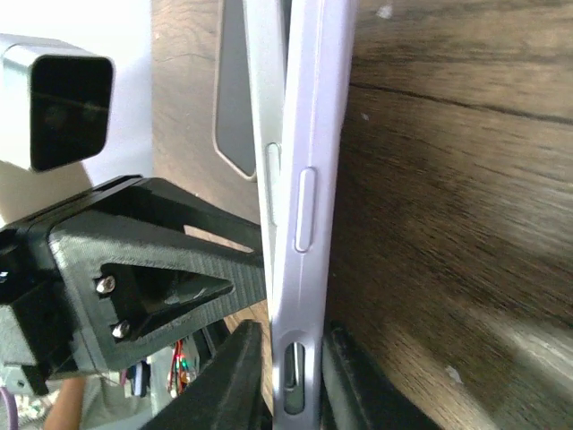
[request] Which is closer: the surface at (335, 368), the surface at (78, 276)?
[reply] I'd say the surface at (335, 368).
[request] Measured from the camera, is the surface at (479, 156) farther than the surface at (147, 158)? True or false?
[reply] false
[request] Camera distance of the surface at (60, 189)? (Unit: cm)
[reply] Its depth is about 15.1 centimeters.
